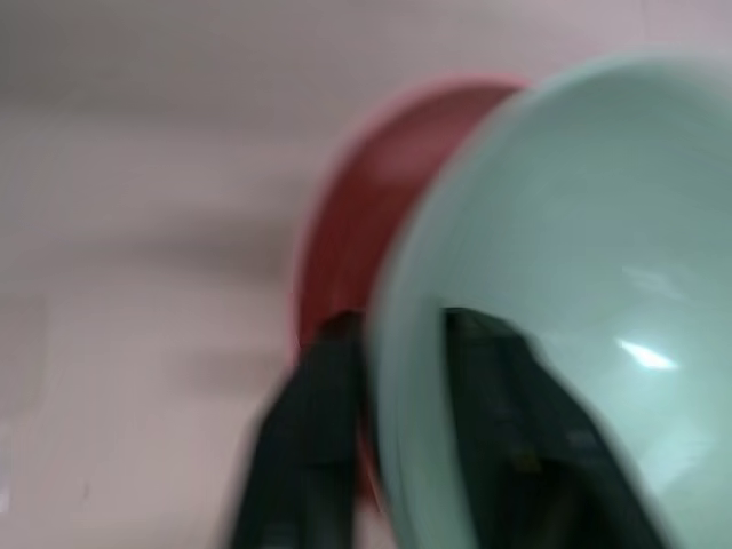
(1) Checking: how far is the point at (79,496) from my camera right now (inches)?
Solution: 5.3
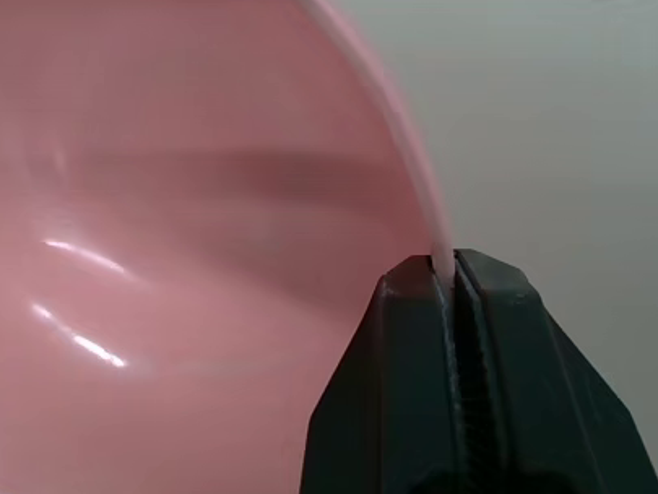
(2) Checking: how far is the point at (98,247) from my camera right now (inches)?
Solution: 5.9
